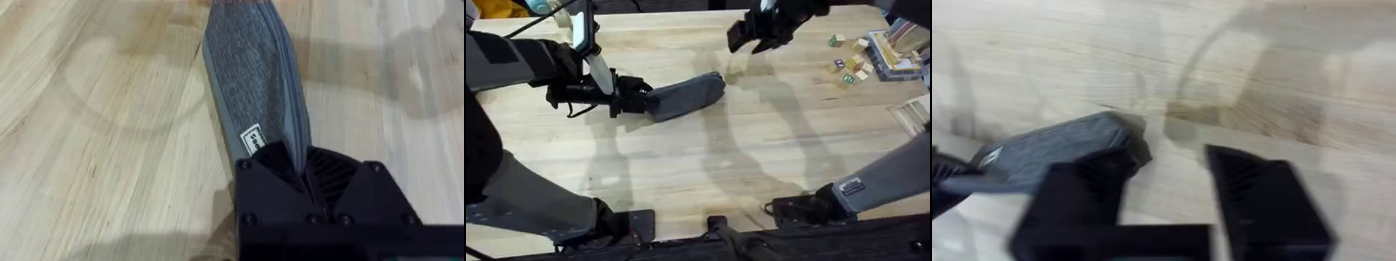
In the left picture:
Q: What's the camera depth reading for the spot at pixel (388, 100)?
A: Approx. 320 mm
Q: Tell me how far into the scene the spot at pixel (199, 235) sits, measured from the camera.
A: Approx. 231 mm
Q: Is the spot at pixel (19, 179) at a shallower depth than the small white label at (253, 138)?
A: No
